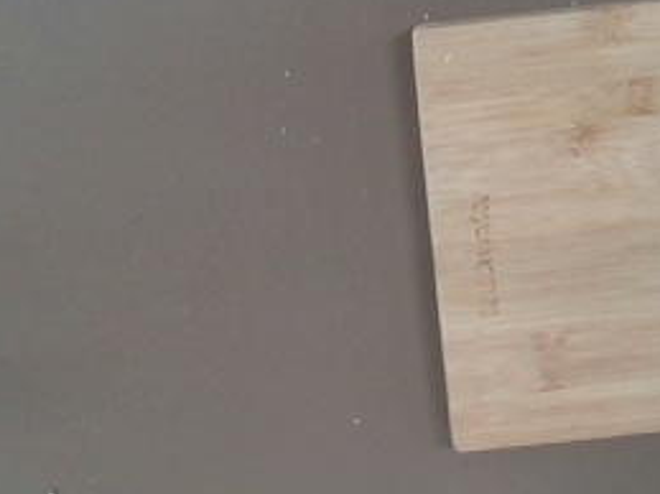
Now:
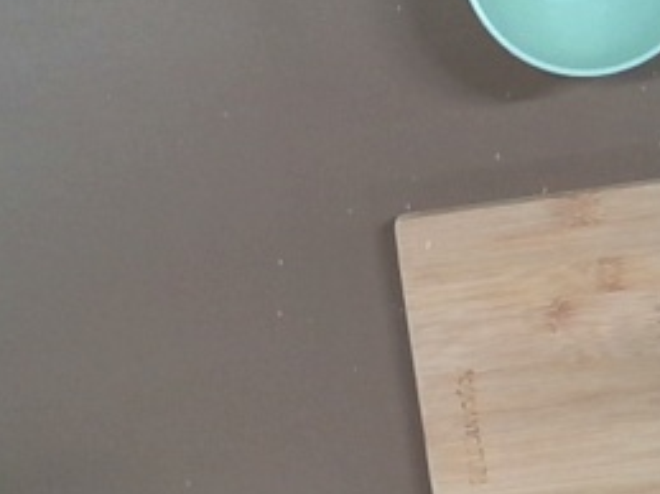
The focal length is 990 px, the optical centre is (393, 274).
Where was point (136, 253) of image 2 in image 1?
[128, 60]
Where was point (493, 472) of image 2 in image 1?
[504, 304]
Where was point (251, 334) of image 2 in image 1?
[252, 153]
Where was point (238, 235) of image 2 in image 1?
[240, 43]
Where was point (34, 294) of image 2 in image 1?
[15, 102]
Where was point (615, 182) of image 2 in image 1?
out of view
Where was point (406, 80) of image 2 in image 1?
out of view
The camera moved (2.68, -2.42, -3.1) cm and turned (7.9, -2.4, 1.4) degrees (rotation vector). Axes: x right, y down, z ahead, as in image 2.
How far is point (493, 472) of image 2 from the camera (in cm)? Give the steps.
Match in image 1: (504, 304)
Lens distortion: small
Corrected for the turn = (504, 304) rotated by (-7.9, 2.4, -1.4) degrees = (550, 439)
Disparity in x = 550 − 493 = 57 px
Pixels from centre = 550 − 393 = 157 px
Depth = (focal length × move right − pixels from centre × move ahead) ÷ disparity = (990 × 2.68 − 157 × (-3.1)) ÷ 57 = (2653.2 − (-486.7)) ÷ 57 = 3139.9 ÷ 57 = 55.1 cm
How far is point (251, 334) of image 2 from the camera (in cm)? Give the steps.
Match in image 1: (252, 153)
Lens distortion: small
Corrected for the turn = (252, 153) rotated by (-7.9, 2.4, -1.4) degrees = (294, 293)
Disparity in x = 294 − 251 = 43 px
Pixels from centre = 294 − 393 = -99 px
Depth = (focal length × move right − pixels from centre × move ahead) ÷ disparity = (990 × 2.68 − (-99) × (-3.1)) ÷ 43 = (2653.2 − 306.9) ÷ 43 = 2346.3 ÷ 43 = 54.6 cm
